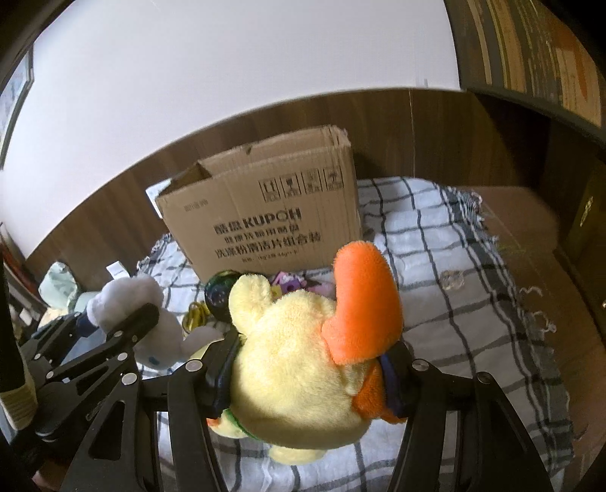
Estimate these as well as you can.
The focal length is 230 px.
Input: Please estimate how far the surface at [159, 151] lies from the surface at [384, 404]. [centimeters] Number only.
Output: 55.1
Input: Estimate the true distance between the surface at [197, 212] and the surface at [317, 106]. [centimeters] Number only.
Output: 27.0
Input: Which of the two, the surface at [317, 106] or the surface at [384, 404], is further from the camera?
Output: surface at [317, 106]
